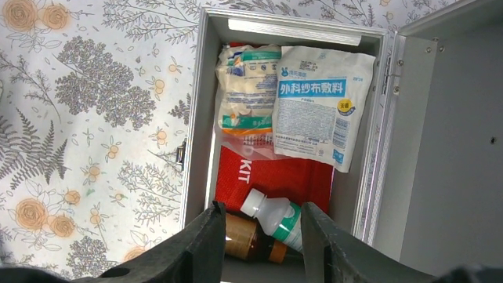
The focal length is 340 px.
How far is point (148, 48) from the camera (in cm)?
39.4
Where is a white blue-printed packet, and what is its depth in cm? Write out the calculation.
Pixel: (324, 77)
Endpoints: (303, 157), (330, 49)
Span in the image = √((330 − 303)² + (157 − 49)²) = 111 px
Physical span ≈ 11.0 cm
Distance = focal length × physical span ÷ span in the image = 340 × 11.0 ÷ 111 = 33.7 cm
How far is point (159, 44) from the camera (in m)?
0.39
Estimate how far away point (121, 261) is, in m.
0.42
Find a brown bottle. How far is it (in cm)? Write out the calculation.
Pixel: (251, 245)
Endpoints: (247, 260), (258, 226)
Span in the image = √((258 − 247)² + (260 − 226)²) = 36 px
Physical span ≈ 3.9 cm
Distance = focal length × physical span ÷ span in the image = 340 × 3.9 ÷ 36 = 36.8 cm
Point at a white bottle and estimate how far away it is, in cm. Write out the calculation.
Pixel: (276, 212)
Endpoints: (268, 235), (287, 199)
Span in the image = √((287 − 268)² + (235 − 199)²) = 41 px
Physical span ≈ 4.4 cm
Distance = focal length × physical span ÷ span in the image = 340 × 4.4 ÷ 41 = 36.5 cm
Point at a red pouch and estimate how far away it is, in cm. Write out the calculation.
Pixel: (292, 179)
Endpoints: (217, 178), (329, 193)
Span in the image = √((329 − 217)² + (193 − 178)²) = 113 px
Physical span ≈ 13.2 cm
Distance = focal length × physical span ÷ span in the image = 340 × 13.2 ÷ 113 = 39.7 cm
